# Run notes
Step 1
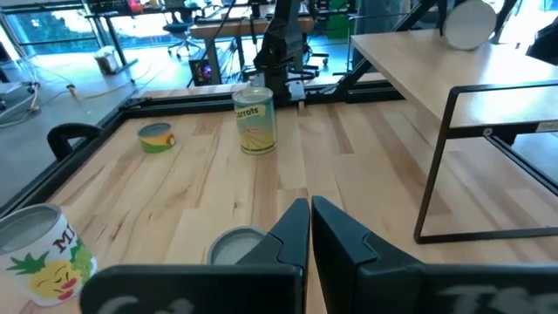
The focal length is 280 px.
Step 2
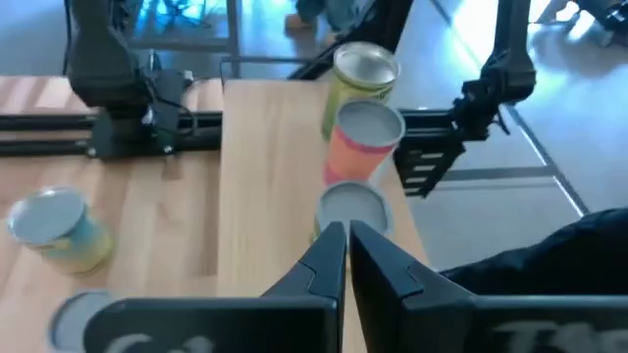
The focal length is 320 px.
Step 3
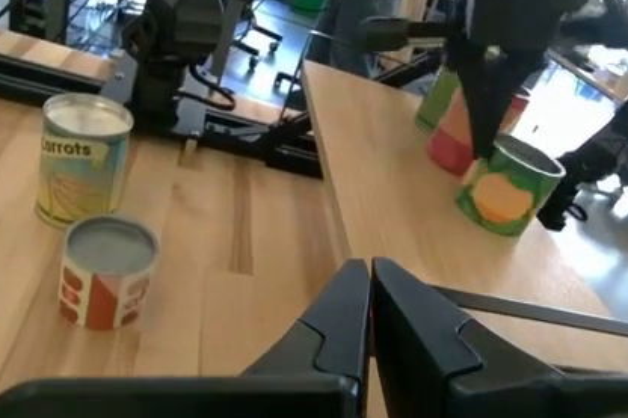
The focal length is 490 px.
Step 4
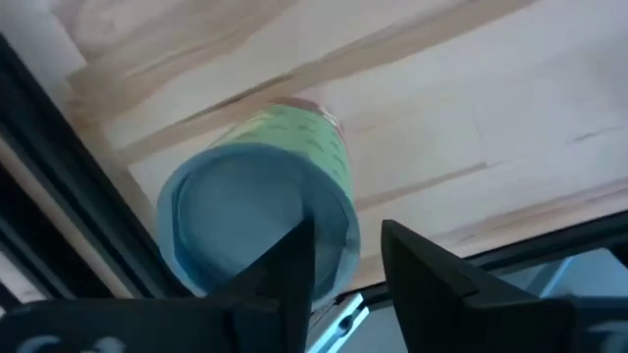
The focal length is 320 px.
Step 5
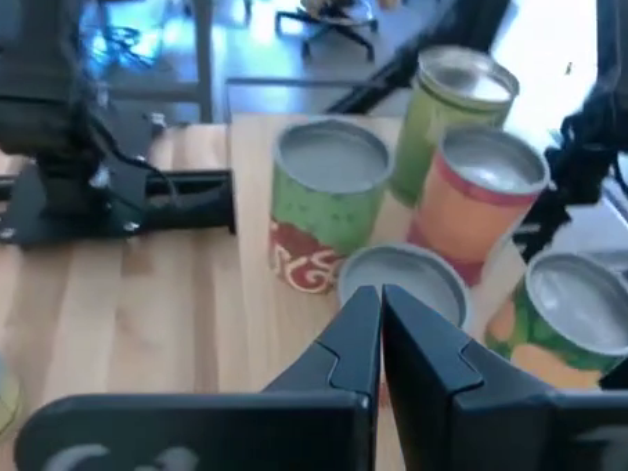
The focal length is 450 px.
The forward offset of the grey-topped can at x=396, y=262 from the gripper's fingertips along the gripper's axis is 10.1 cm.
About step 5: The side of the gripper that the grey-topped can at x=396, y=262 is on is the right.
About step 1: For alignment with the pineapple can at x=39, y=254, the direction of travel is left.
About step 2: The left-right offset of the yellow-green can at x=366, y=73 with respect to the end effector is 3.5 cm to the right.
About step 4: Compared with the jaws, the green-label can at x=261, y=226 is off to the left.
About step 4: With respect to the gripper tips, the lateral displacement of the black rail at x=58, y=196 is 15.5 cm to the left.
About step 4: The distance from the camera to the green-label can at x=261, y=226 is 10.4 cm.
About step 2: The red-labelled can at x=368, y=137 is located 17.1 cm from the end effector's fingertips.
